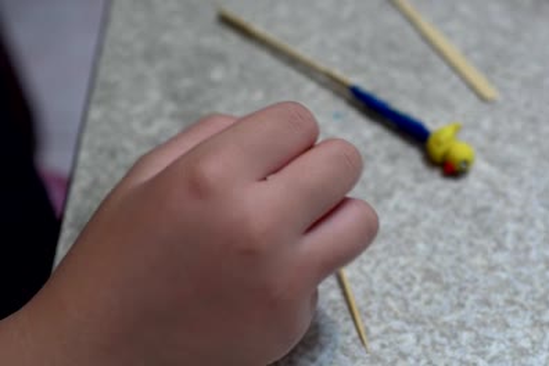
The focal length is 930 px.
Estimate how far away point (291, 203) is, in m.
0.317
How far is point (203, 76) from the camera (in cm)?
46.6
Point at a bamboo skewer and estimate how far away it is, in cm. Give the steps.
Pixel: (282, 47)
Edge pixels: (219, 13), (351, 85)
Span in pixels = √((351 - 219)² + (85 - 13)²) = 150 px
Physical span ≈ 8.0 cm
Depth = focal length × physical span / span in pixels = 930 × 8.0 / 150 = 49.6 cm
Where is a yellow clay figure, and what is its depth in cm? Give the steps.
Pixel: (449, 150)
Edge pixels: (436, 131), (466, 171)
Span in pixels = √((466 - 436)² + (171 - 131)²) = 50 px
Physical span ≈ 2.3 cm
Depth = focal length × physical span / span in pixels = 930 × 2.3 / 50 = 42.8 cm
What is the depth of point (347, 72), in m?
0.467
